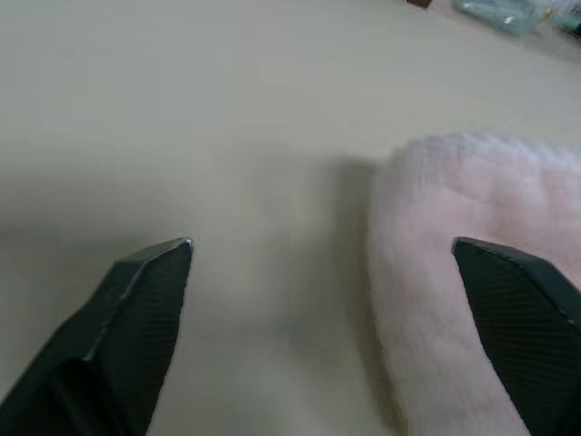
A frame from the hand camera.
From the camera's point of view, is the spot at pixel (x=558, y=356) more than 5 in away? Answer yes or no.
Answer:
No
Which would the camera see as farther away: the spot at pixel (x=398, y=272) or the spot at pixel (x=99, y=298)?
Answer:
The spot at pixel (x=398, y=272)
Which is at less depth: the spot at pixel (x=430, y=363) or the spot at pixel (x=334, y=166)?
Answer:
The spot at pixel (x=430, y=363)
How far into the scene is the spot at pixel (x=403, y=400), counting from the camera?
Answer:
About 4.8 in
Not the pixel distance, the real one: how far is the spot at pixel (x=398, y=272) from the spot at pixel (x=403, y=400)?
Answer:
About 1.7 in
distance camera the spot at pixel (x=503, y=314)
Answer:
About 3.1 in
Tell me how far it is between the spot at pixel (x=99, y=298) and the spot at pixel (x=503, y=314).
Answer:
About 3.3 in
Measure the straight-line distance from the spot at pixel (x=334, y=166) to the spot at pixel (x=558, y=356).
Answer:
About 5.6 in
